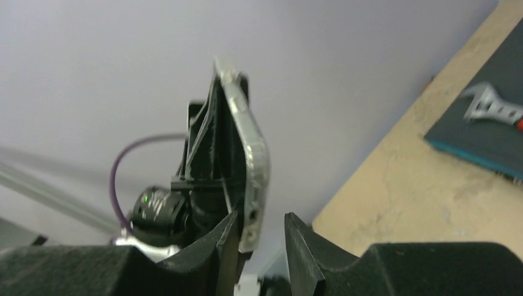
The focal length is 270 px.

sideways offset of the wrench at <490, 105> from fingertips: right by 33.7 cm
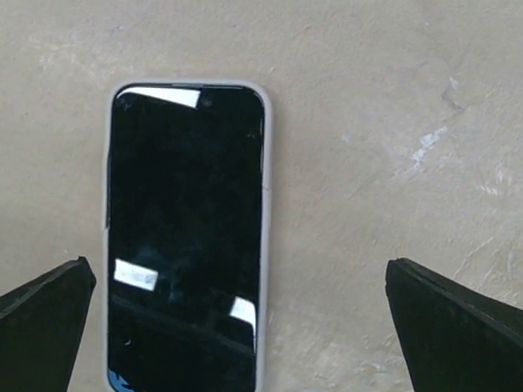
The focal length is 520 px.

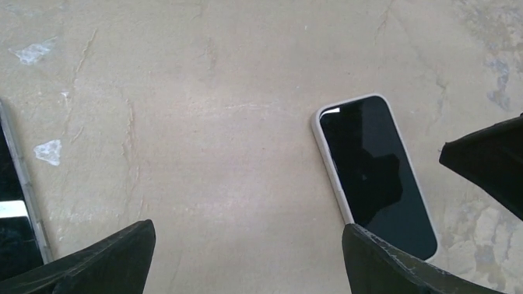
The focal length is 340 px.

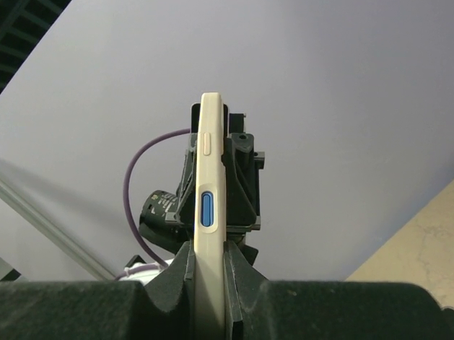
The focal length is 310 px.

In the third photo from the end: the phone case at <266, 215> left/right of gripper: right
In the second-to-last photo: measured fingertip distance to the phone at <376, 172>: 16.6 cm
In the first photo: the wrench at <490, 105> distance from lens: 39.5 cm
